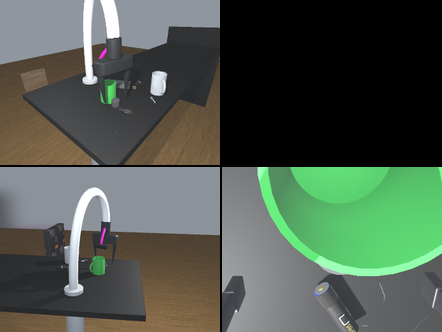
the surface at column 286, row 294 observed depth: 189 millimeters
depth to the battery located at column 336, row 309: 183 millimeters
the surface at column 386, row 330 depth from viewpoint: 218 millimeters
